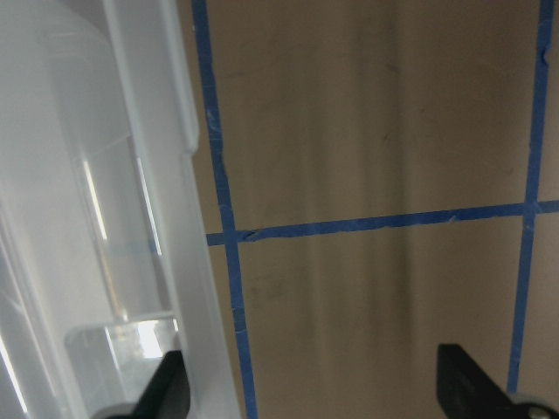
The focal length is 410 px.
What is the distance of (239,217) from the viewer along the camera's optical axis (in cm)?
31.3

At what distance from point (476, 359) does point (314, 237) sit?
0.188m

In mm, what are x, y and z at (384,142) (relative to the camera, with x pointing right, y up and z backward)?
(77, 50, -301)

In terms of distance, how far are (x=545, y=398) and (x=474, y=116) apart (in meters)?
0.277

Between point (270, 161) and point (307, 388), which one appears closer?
point (270, 161)

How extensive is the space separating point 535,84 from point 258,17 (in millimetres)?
205

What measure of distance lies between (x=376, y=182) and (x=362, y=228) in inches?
1.51

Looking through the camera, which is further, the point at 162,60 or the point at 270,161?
the point at 270,161

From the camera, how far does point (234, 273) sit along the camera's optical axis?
12.83 inches

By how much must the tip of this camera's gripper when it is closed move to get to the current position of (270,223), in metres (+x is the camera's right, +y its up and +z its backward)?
(-0.020, 0.046, -0.155)

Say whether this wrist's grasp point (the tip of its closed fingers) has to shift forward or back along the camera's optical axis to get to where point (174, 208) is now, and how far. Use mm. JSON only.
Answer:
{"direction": "back", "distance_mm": 31}

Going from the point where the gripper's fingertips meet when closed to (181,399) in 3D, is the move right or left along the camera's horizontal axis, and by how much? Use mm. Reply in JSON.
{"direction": "left", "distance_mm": 44}

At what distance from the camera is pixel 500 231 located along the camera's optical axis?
1.067 ft

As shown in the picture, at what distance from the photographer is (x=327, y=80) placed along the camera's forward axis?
0.941 ft

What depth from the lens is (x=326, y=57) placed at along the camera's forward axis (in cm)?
28.2

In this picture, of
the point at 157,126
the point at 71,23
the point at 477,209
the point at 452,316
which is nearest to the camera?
the point at 157,126

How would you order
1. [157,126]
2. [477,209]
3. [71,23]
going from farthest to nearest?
[477,209] > [71,23] > [157,126]

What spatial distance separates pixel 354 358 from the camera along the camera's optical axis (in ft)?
1.161

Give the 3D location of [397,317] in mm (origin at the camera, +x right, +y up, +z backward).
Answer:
(99, -91, -344)

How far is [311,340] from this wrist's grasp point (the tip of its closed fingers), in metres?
0.195

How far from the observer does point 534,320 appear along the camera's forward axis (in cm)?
35.0

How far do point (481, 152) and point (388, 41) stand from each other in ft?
0.358

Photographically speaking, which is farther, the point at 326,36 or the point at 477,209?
the point at 477,209

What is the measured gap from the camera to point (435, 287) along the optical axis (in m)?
0.337

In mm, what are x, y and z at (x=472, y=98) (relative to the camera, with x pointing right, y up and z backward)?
(138, 81, -294)

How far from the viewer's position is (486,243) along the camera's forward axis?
0.328 m

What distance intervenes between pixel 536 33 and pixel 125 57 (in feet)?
0.941
